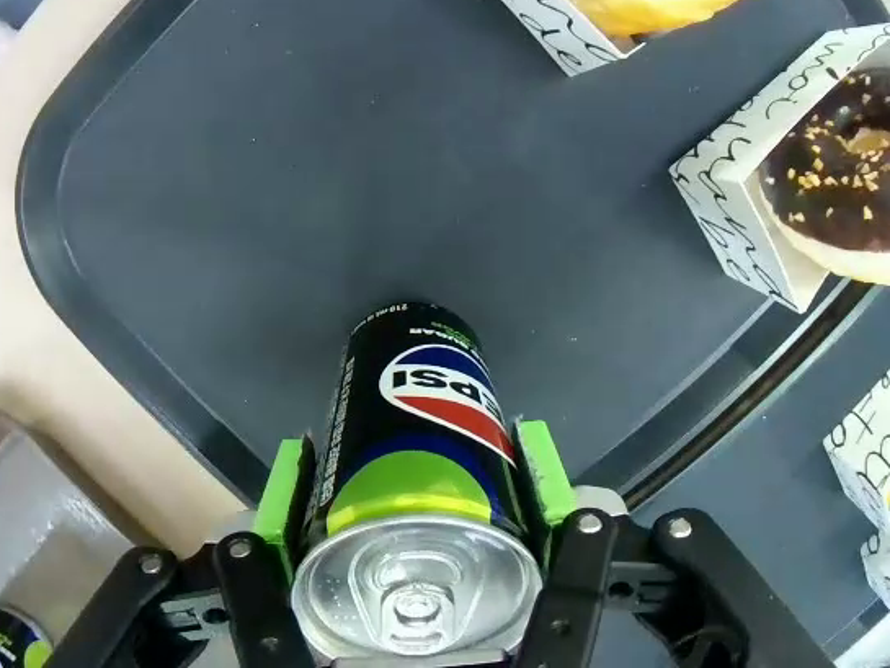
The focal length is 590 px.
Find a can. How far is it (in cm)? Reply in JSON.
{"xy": [417, 565], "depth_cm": 9.7}
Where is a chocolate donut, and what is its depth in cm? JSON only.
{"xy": [827, 173], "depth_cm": 13.1}
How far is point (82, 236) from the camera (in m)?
0.209
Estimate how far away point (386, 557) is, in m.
0.096
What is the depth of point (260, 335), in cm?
21.8
